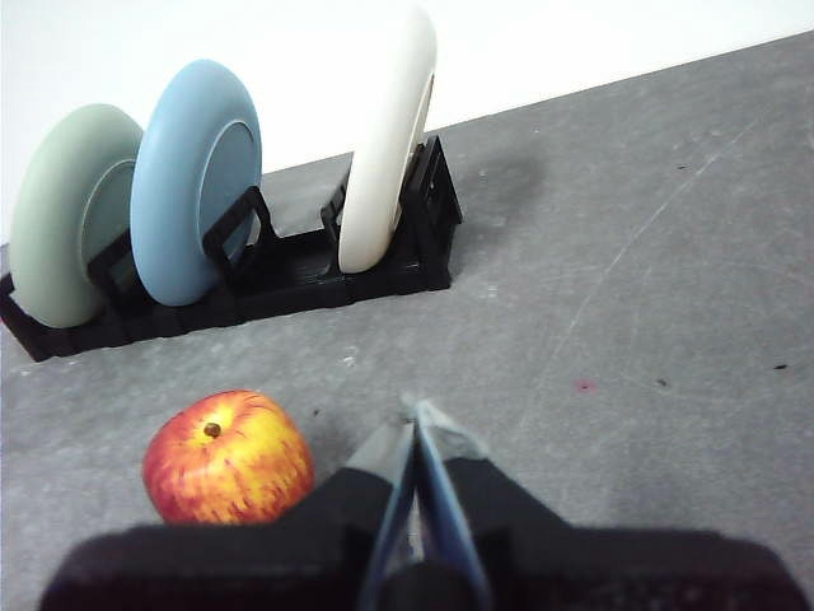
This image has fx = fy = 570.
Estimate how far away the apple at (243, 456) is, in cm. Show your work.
Actual size ≈ 7.3 cm
Edge pixels: (144, 456), (310, 456)
Apparent size = 310 - 144 = 166 px
Distance = focal length × actual size / apparent size = 570 × 7.3 / 166 = 25.1 cm
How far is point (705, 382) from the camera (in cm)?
27.8
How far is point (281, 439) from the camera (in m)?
0.257
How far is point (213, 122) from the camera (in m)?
0.409
